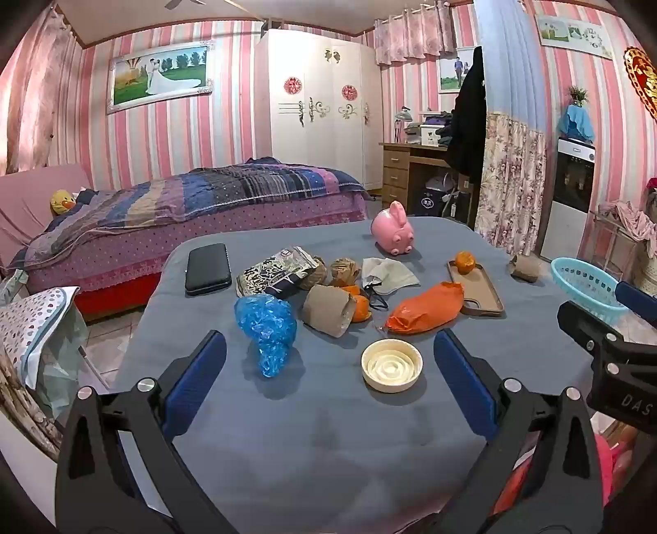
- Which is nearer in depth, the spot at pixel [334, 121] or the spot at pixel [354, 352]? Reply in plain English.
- Closer: the spot at pixel [354, 352]
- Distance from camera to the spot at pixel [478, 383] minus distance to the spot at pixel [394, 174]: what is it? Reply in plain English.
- Close to -2.46 m.
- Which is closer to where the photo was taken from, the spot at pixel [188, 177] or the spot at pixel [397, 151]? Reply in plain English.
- The spot at pixel [188, 177] is the nearer one.
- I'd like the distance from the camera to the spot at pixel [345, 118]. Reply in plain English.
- Looks like 2.73 m.
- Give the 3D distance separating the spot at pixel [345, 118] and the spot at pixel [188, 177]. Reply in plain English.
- About 1.96 m, straight-line.
